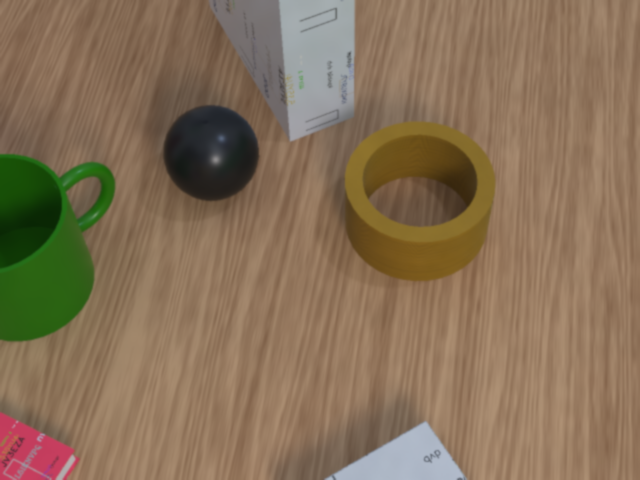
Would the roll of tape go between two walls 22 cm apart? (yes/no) yes
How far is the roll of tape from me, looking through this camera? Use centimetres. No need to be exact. around 74 cm
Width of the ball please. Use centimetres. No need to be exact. around 6 cm
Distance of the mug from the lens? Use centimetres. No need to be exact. around 65 cm
